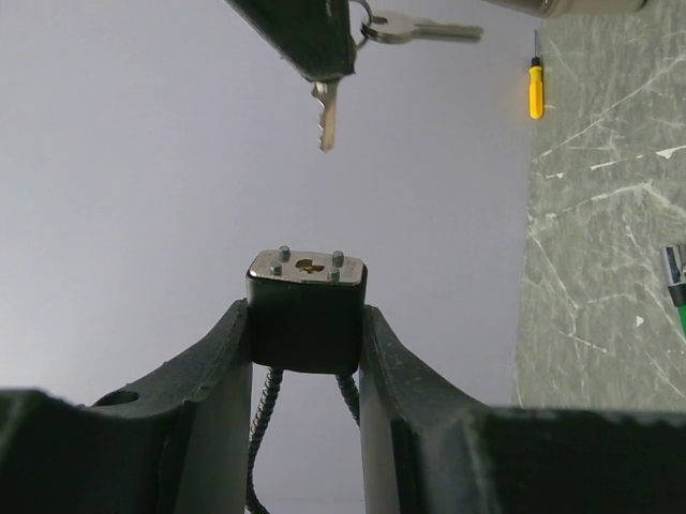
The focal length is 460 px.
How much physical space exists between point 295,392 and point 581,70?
2.094ft

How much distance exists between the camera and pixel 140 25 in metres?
0.692

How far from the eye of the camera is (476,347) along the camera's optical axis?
0.781m

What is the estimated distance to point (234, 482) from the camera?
0.332 feet

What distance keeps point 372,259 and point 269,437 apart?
0.339m

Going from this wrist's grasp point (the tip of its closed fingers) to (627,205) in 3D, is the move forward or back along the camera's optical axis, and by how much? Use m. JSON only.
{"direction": "forward", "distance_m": 0.383}

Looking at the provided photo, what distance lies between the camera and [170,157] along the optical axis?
710mm

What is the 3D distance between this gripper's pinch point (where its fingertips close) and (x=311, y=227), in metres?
0.599

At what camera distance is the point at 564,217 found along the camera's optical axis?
2.155 ft

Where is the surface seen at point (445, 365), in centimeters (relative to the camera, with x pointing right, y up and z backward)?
(17.1, -18.3, -77.9)

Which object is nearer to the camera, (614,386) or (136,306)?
(614,386)

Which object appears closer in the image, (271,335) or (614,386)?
(271,335)

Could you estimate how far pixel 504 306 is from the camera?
78.0cm

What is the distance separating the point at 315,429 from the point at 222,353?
718 mm

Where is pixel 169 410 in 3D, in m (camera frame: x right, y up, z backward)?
(-0.024, -0.022, -0.064)

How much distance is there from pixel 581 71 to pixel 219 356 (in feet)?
2.295

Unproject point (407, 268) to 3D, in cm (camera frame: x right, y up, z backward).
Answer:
(10.6, -1.9, -76.3)

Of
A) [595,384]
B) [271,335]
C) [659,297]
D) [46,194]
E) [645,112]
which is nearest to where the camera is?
[271,335]

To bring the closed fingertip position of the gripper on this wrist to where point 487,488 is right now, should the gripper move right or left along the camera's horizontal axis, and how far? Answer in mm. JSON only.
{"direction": "right", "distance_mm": 21}

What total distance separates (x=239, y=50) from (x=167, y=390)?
73.2 centimetres

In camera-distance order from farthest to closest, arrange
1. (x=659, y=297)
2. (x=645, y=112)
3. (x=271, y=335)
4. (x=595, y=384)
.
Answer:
1. (x=595, y=384)
2. (x=645, y=112)
3. (x=659, y=297)
4. (x=271, y=335)

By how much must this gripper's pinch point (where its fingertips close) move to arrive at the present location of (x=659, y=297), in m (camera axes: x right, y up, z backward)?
(0.334, -0.023, -0.328)

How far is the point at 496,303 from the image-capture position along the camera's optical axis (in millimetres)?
779

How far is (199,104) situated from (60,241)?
0.302m

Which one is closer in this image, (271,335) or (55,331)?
(271,335)

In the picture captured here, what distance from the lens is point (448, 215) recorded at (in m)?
0.764

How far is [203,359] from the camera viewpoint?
95mm
